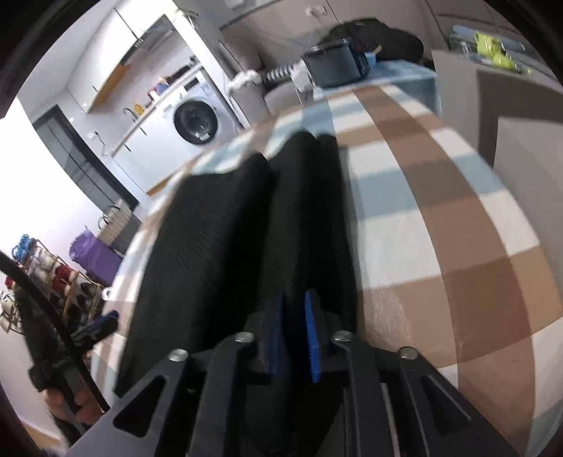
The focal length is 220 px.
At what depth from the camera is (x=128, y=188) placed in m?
2.48

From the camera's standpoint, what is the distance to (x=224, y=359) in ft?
0.21

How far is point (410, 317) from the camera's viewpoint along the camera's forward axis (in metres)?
0.11

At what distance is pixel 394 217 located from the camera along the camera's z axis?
15.4 centimetres

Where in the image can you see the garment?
(210, 246)

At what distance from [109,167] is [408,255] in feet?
11.56

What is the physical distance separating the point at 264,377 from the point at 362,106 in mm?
390

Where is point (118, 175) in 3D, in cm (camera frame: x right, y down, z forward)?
(-248.2, -98.0, 231.6)

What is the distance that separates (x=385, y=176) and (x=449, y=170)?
66 mm

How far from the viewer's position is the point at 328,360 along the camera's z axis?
0.220ft

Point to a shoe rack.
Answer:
[46, 274]

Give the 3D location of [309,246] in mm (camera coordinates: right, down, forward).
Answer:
(14, 2, 138)

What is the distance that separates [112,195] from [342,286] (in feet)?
11.06

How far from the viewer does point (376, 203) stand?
17.2 centimetres

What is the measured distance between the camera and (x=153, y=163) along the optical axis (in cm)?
227.8

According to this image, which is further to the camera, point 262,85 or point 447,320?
point 262,85

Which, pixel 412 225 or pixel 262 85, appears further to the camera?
pixel 262 85

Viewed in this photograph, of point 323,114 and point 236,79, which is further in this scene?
point 236,79

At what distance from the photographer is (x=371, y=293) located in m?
0.13
